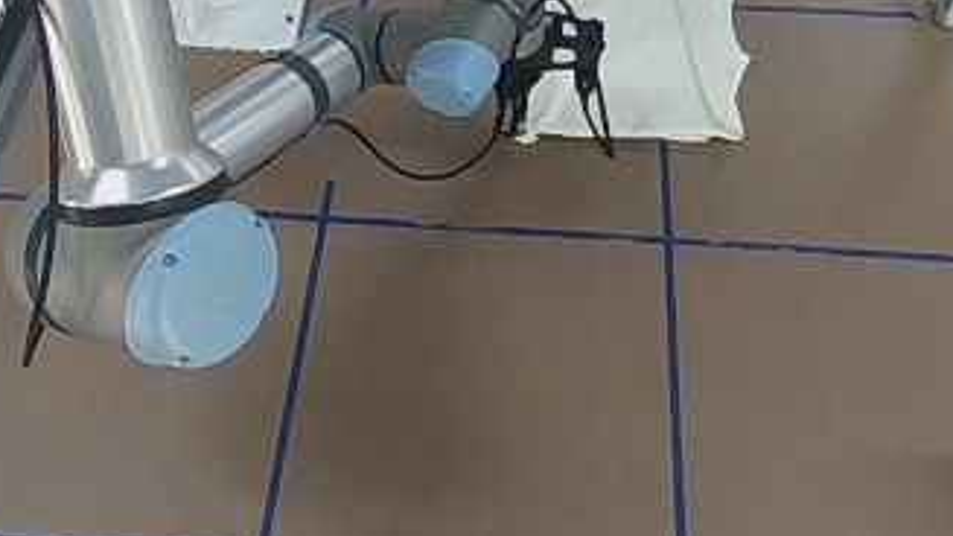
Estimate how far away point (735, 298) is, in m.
1.190
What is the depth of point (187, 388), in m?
1.120
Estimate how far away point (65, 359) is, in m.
1.144
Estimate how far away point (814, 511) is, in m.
1.047
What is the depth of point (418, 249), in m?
1.224
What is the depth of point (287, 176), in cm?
128.6
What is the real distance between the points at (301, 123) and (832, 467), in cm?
62.0
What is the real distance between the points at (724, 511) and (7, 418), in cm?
72.8
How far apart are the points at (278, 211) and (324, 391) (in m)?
0.248
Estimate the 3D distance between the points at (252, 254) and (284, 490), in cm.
40.0
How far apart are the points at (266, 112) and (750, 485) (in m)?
0.588
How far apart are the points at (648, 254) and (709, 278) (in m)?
0.073
